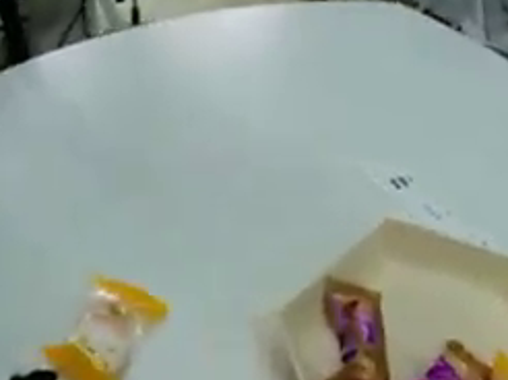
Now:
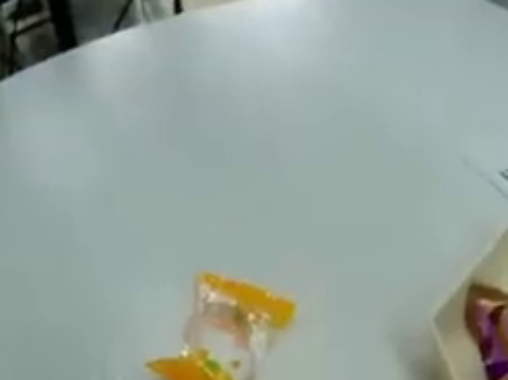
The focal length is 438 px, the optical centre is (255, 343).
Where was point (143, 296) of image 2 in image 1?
[47, 294]
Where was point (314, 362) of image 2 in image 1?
[183, 350]
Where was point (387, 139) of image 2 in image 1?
[282, 152]
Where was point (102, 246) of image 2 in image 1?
[18, 251]
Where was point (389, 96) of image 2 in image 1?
[294, 111]
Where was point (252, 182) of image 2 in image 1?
[151, 194]
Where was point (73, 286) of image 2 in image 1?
out of view
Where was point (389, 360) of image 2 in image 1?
[250, 349]
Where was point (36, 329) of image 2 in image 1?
out of view
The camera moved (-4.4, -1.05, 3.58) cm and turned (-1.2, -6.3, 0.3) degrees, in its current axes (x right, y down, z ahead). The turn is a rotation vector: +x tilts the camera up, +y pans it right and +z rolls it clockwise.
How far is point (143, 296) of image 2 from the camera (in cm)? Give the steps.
Same point in image 1: (47, 294)
Lens distortion: too large to triangulate
Estimated depth ≈ 24.1 cm
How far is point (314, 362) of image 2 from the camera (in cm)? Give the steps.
Same point in image 1: (183, 350)
Lens distortion: small
Corrected for the turn = (183, 350) rotated by (1.2, 6.3, -0.3) degrees = (232, 341)
Disparity in x = 232 − 314 = -82 px
Pixels from centre = 232 − 255 = -23 px
Depth = (focal length × move right − pixels from centre × move ahead) / disparity = (438 × (-4.4) − (-23) × 3.58) / (-82) = (-1927.2 − (-82.34)) / (-82) = -1844.86 / (-82) = 22.5 cm
